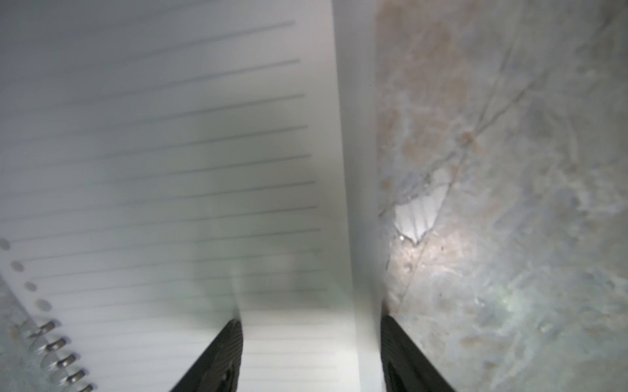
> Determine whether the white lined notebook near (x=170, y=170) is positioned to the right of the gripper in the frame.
no
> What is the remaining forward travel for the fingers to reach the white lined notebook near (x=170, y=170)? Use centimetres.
~1.4 cm
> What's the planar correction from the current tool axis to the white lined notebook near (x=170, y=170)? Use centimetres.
left by 5.2 cm, up by 6.0 cm
